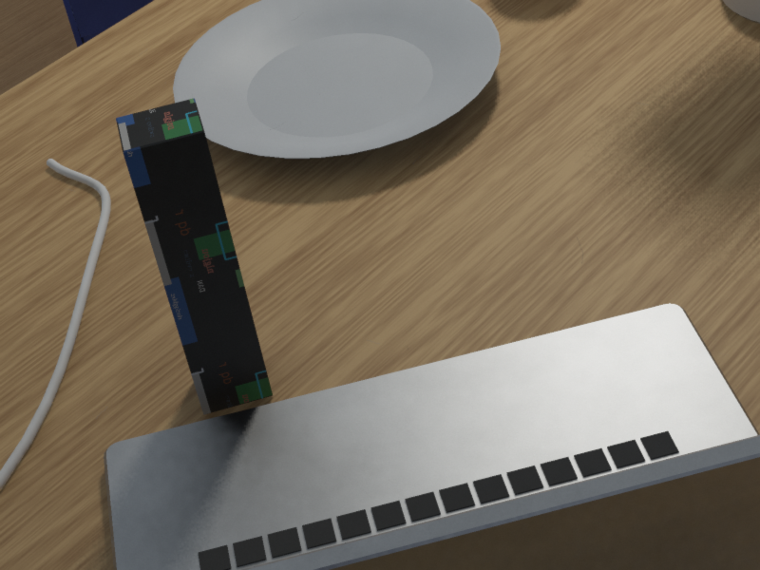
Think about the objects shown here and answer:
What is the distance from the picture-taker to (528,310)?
0.878 metres

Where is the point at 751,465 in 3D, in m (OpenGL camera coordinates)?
(0.128, -0.062, -0.486)

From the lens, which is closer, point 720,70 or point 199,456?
point 199,456

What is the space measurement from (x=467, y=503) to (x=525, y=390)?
3.49 inches

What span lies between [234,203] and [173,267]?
23.7 centimetres

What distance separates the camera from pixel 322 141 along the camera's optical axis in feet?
3.403

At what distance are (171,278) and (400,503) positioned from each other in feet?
0.576

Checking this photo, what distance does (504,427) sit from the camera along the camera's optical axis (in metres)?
0.789

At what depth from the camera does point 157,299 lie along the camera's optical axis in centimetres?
93.4

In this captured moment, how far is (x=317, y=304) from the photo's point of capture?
0.909 m

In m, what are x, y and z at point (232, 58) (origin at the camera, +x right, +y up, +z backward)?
(-0.119, 0.183, -1.134)

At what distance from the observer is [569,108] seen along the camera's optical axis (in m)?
1.038

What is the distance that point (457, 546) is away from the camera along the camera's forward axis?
1.577ft

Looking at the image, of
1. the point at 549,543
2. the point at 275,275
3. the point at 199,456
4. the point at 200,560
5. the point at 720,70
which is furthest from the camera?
the point at 720,70

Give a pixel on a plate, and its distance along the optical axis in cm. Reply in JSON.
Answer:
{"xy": [336, 73], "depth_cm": 111.1}

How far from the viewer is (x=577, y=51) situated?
1096 millimetres

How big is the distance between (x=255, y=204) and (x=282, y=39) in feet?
0.696

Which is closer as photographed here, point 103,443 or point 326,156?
point 103,443
